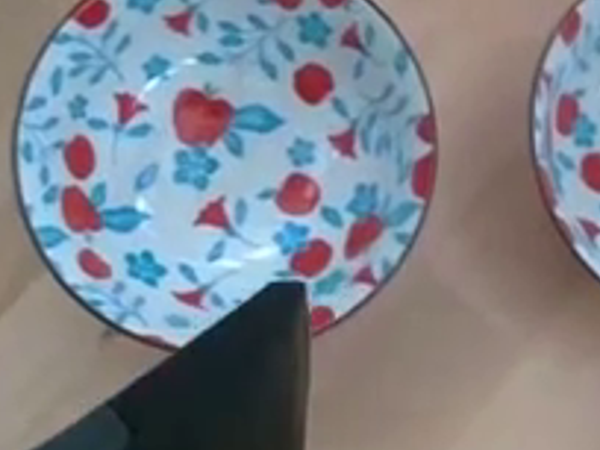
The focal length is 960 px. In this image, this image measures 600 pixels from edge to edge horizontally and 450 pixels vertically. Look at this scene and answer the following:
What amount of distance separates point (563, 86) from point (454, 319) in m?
0.09

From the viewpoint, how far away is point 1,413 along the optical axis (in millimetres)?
315

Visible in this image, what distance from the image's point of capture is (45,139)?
28.2 cm

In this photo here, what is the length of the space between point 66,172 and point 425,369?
5.29 inches

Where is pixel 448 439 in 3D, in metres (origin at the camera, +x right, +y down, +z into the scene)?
(0.051, 0.072, 0.323)

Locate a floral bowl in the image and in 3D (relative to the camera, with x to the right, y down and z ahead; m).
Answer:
(227, 136), at (-0.023, -0.030, 0.321)

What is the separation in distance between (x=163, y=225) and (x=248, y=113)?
0.05 meters

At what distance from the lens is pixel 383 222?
0.29 metres

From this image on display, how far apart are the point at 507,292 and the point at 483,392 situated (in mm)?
35

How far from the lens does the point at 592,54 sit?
316mm

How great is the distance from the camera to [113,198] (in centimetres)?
30.6

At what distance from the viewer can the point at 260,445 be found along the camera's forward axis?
0.290 ft

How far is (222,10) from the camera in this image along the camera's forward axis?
0.30 metres

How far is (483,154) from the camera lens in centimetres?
33.8

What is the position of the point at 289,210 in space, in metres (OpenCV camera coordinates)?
(-0.003, -0.005, 0.317)
